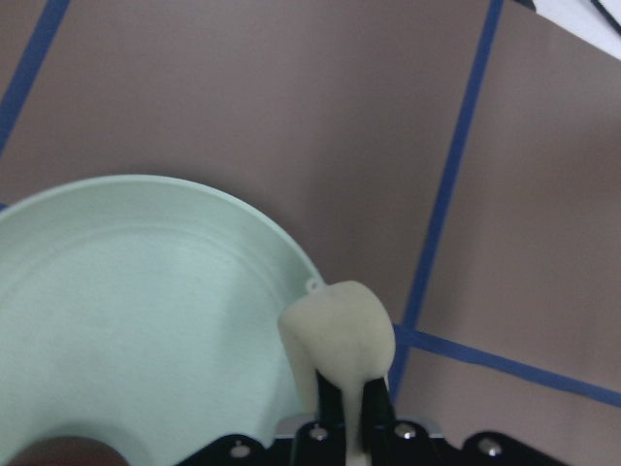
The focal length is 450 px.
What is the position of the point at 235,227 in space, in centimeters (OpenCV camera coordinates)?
(-4.1, -0.2, 23.0)

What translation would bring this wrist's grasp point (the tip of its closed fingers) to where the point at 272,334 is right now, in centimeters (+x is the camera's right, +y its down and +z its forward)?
(-3.5, -0.3, 8.1)

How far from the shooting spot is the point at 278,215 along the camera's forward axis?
0.824ft

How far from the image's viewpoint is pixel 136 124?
234 millimetres

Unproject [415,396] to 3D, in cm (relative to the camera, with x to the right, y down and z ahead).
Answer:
(6.0, 9.7, 26.6)

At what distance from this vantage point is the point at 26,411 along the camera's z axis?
0.209 m

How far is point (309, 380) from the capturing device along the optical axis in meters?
0.160

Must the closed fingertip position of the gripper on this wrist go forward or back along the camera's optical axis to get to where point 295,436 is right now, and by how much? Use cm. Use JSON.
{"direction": "back", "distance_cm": 4.7}

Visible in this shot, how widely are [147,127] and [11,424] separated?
156mm

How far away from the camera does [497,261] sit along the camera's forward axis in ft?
0.942

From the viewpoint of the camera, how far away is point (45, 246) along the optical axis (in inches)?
8.28

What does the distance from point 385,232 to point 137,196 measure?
13.9 cm

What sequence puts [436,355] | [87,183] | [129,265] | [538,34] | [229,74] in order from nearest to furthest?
[87,183], [129,265], [229,74], [436,355], [538,34]

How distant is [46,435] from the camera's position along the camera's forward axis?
0.690ft

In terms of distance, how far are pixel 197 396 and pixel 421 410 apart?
13.0cm

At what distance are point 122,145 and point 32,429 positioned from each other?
0.143 metres

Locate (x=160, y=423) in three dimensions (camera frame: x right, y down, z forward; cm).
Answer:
(-7.7, 9.6, 22.5)

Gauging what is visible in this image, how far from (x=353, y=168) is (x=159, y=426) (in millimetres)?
173

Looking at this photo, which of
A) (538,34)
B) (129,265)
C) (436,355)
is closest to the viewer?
(129,265)

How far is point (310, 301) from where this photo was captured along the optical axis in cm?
16.7

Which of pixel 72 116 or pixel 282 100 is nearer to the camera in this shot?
pixel 72 116

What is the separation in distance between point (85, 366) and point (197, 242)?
0.080 meters

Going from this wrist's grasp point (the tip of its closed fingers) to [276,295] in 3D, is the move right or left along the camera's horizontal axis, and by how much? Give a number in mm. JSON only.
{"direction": "left", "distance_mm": 33}

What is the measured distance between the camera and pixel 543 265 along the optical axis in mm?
297

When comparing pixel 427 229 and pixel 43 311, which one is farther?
pixel 427 229

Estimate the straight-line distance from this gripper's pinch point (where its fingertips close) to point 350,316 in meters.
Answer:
0.028
